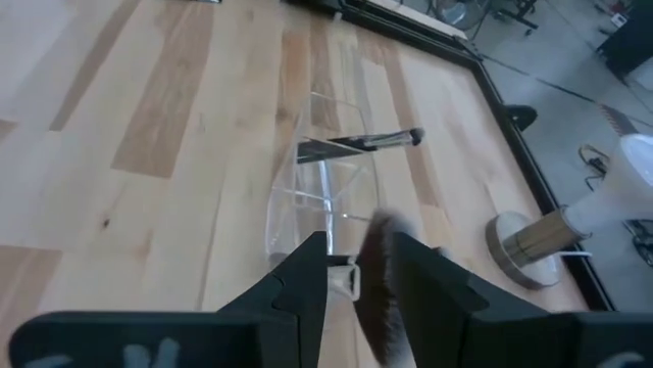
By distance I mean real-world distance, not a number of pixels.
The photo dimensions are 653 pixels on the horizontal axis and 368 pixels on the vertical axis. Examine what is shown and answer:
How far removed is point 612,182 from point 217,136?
1.225 ft

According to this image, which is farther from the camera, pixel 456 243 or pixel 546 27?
pixel 546 27

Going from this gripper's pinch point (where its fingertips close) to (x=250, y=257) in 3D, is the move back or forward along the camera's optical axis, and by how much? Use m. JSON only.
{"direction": "forward", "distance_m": 0.162}

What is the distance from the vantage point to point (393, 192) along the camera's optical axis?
382mm

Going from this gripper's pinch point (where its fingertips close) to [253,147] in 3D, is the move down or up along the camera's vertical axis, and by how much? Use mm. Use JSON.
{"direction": "up", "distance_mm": 57}

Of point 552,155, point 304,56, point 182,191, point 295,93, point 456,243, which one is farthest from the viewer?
point 552,155

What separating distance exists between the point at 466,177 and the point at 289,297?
442 millimetres

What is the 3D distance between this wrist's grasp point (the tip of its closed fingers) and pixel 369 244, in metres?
0.052

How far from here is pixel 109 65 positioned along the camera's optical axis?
32.5 centimetres

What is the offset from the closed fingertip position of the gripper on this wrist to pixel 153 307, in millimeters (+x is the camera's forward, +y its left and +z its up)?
(115, 129, -64)

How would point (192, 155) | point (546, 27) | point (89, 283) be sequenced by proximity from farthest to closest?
point (546, 27)
point (192, 155)
point (89, 283)

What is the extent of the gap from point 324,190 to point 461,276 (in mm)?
272

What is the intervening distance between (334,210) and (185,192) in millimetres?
139

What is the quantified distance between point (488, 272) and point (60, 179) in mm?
413

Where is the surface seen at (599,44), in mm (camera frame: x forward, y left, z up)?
(4462, -3697, 1918)

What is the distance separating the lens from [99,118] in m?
0.288

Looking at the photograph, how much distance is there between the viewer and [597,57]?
4476 millimetres

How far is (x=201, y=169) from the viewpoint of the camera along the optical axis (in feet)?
0.987

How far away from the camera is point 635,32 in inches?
160.28

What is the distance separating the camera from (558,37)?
4.435 meters

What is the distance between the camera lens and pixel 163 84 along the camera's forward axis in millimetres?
339

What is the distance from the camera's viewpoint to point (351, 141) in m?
0.280

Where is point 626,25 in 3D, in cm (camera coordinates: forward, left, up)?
(414.2, -376.8, 201.9)

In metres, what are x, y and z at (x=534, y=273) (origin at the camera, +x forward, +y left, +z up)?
(0.374, -0.235, -0.099)

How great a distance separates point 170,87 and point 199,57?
0.064m

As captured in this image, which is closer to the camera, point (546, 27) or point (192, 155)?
point (192, 155)

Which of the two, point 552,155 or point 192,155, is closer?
point 192,155
